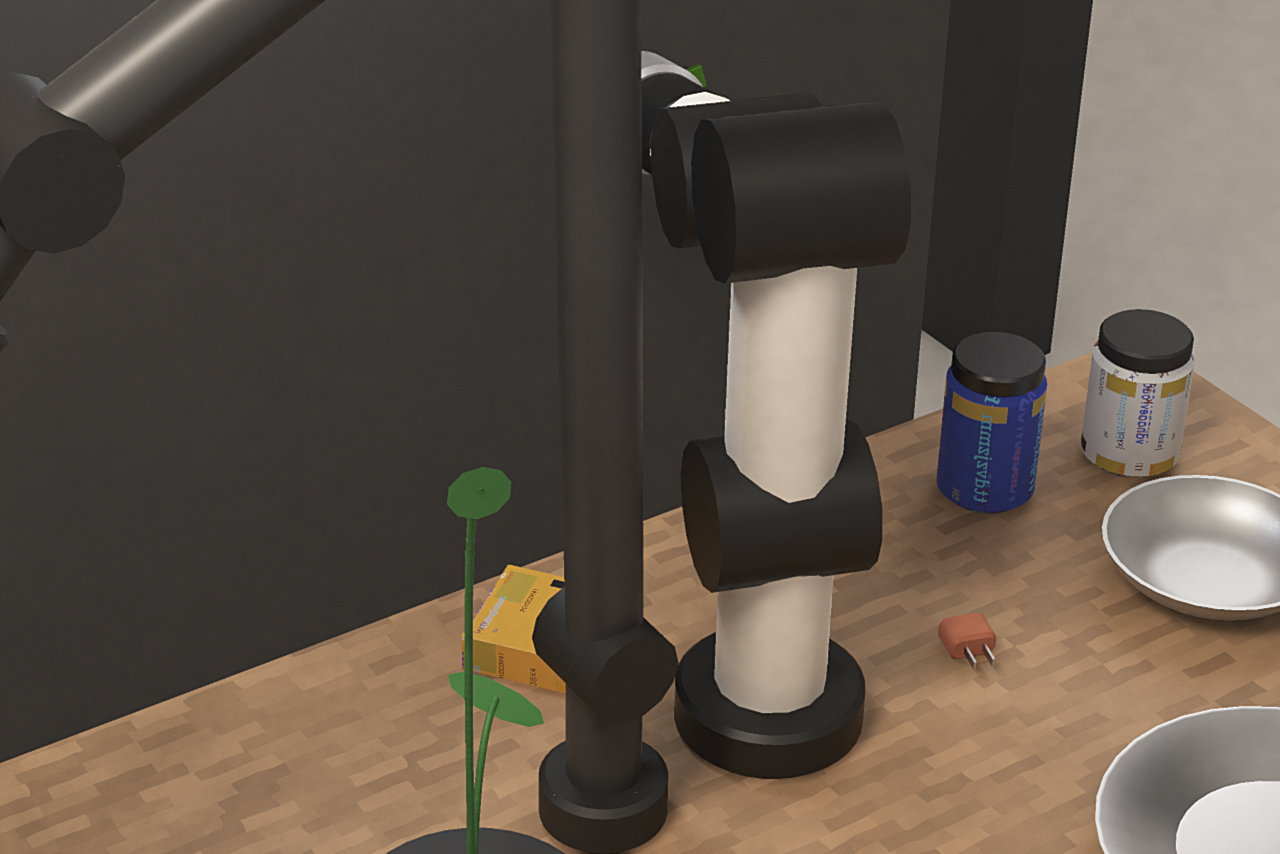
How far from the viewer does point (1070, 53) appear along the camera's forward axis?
3.20 m

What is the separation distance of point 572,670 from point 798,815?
0.19 meters

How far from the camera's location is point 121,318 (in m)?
1.84

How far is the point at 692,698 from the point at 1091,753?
0.25 metres

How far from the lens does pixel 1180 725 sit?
1636 mm

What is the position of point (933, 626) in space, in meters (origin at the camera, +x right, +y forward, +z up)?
(0.194, 1.748, -0.132)

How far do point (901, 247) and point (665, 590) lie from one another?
0.42m

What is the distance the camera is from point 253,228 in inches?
73.56

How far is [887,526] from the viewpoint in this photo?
72.44 inches

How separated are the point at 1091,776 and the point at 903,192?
422 millimetres

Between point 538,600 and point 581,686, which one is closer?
point 581,686

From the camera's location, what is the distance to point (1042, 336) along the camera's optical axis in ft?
11.25

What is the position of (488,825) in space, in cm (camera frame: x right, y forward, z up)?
(-9.1, 158.2, -23.8)

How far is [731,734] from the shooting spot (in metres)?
1.60

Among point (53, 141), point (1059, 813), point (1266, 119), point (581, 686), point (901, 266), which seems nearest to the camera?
point (53, 141)

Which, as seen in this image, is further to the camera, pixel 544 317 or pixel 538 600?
pixel 544 317

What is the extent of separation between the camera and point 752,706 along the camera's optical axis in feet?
5.31
